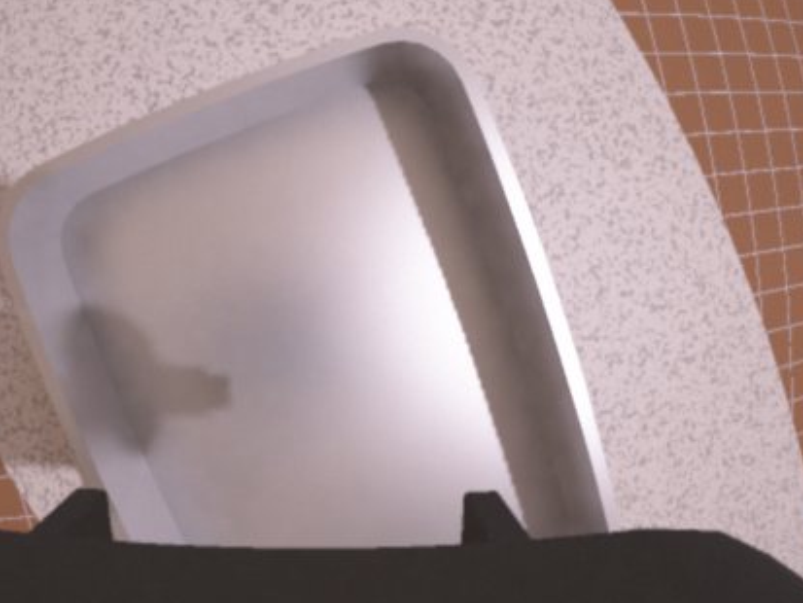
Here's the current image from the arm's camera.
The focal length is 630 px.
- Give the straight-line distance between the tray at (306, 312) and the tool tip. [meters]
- roughly 0.127m
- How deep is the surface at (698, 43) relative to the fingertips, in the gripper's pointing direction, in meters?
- roughly 0.136m
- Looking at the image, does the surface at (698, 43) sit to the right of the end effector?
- yes
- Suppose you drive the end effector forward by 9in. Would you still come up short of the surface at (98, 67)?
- no
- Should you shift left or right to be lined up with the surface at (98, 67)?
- left
